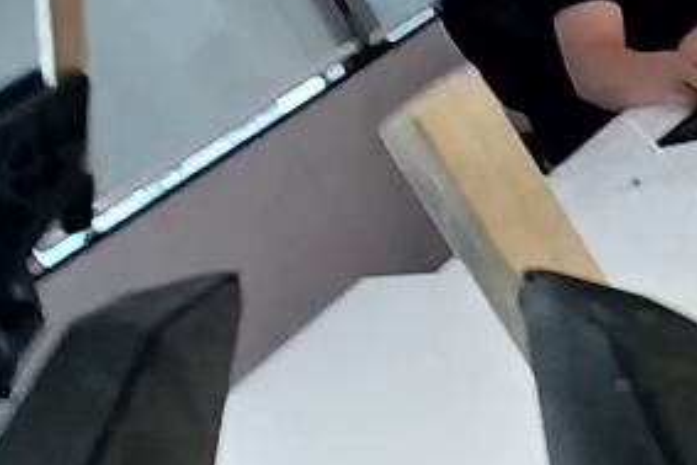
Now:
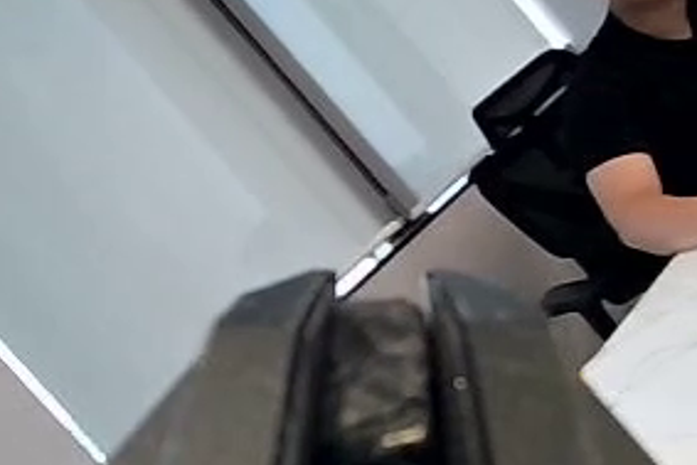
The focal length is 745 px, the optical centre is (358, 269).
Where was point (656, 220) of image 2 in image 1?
[612, 72]
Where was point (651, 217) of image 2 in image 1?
[608, 69]
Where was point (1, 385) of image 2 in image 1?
out of view
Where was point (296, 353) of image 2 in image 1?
on the gripper
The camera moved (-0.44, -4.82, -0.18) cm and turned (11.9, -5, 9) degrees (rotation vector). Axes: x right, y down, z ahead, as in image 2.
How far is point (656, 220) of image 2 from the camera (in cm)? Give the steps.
In image 1: (612, 72)
Lens distortion: small
Without the rotation = (612, 72) rotated by (-11.9, 5, -9) degrees = (653, 185)
Disparity in y = 185 − 220 = -35 px
Pixels from centre = 185 − 269 = -84 px
Depth = (focal length × move down − pixels from centre × move ahead) ÷ disparity = (745 × (-4.82) − (-84) × (-0.18)) ÷ (-35) = (-3590.9 − 15.12) ÷ (-35) = -3606.02 ÷ (-35) = 103.0 cm
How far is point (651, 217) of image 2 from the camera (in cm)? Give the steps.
In image 1: (608, 69)
Lens distortion: small
Without the rotation = (608, 69) rotated by (-11.9, 5, -9) degrees = (649, 183)
Disparity in y = 183 − 217 = -34 px
Pixels from centre = 183 − 269 = -86 px
Depth = (focal length × move down − pixels from centre × move ahead) ÷ disparity = (745 × (-4.82) − (-86) × (-0.18)) ÷ (-34) = (-3590.9 − 15.48) ÷ (-34) = -3606.38 ÷ (-34) = 106.1 cm
